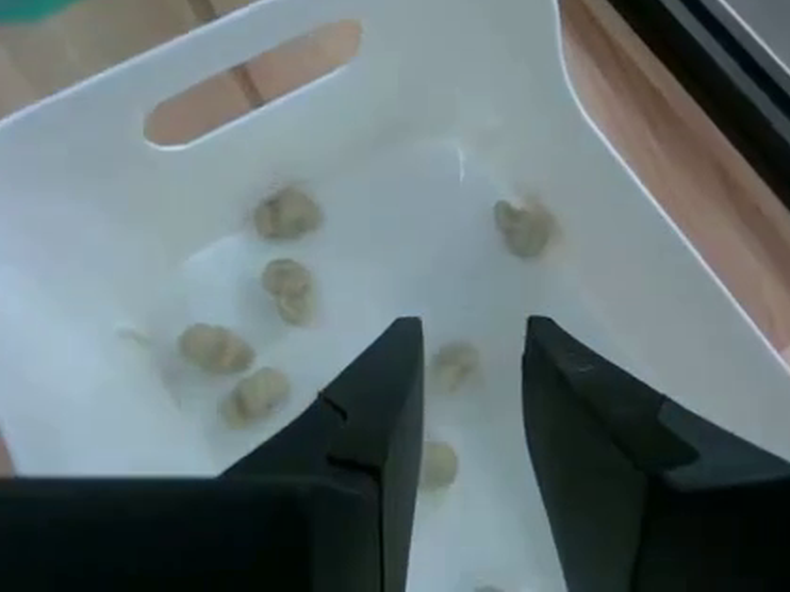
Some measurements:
* **Euclidean distance to the white bin located at [619, 197] from fingertips:** 2.7 inches
